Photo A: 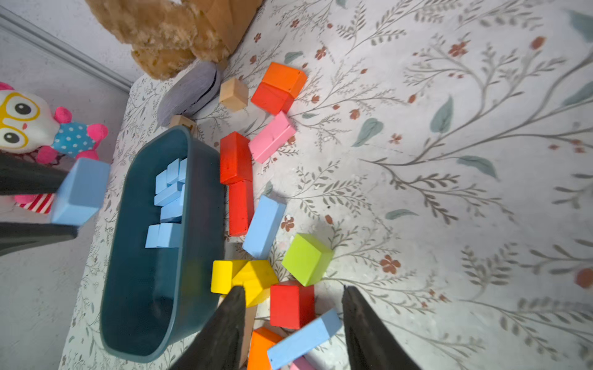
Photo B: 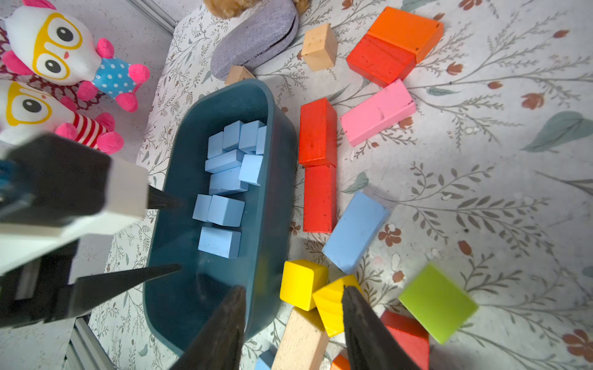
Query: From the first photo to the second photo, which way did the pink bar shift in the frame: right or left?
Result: right
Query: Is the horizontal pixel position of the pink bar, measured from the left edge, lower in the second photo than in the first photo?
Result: no
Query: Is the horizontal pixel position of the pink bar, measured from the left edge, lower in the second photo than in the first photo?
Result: no
